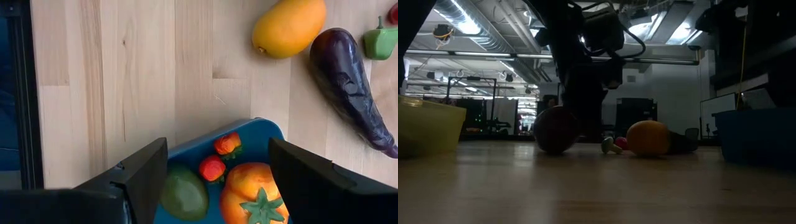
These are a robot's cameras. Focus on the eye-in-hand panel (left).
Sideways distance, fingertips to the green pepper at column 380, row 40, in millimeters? Estimate: 184 millimeters to the right.
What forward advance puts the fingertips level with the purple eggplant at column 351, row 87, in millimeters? Around 104 millimeters forward.
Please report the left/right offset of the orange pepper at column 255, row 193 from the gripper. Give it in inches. Probably 1.8 inches to the right.
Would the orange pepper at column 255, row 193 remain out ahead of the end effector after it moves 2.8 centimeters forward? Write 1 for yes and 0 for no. 1
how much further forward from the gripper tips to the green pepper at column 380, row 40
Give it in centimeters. Around 13.1 centimeters to go.
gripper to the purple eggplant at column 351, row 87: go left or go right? For the purple eggplant at column 351, row 87, it's right.
